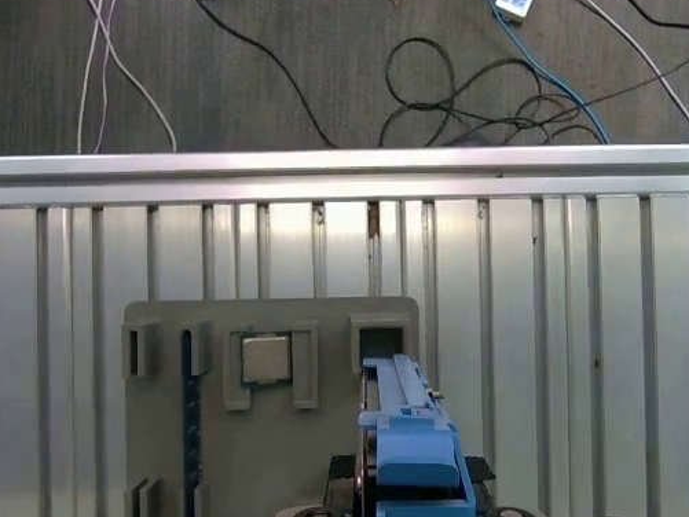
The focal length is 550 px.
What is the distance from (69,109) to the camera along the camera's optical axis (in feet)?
4.211

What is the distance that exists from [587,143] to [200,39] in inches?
36.51

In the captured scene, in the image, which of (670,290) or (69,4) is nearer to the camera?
(670,290)

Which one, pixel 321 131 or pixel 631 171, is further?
pixel 321 131

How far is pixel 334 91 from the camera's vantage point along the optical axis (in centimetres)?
126.5

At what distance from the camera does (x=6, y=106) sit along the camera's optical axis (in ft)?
4.229

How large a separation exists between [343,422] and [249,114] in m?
1.018

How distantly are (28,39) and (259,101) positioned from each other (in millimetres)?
556

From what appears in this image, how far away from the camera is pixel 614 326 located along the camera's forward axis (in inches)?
15.24

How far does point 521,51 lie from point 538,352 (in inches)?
41.55

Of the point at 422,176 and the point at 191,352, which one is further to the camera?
the point at 422,176

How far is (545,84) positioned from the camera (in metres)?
1.249

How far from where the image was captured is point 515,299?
39.1cm

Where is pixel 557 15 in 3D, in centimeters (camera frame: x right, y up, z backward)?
(49.6, 56.5, -125.3)

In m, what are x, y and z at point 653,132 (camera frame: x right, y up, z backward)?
(0.723, 0.294, -1.241)

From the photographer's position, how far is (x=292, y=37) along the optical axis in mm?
1272

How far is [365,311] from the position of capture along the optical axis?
0.383 meters

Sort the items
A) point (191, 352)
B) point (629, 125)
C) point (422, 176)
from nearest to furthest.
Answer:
point (191, 352), point (422, 176), point (629, 125)

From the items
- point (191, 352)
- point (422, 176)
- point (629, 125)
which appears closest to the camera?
point (191, 352)

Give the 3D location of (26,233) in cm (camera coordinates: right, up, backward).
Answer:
(-22.9, 1.8, -40.3)

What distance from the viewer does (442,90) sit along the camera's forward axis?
125.6 cm

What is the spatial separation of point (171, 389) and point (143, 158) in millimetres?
166

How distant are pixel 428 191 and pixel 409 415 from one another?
27.4 centimetres
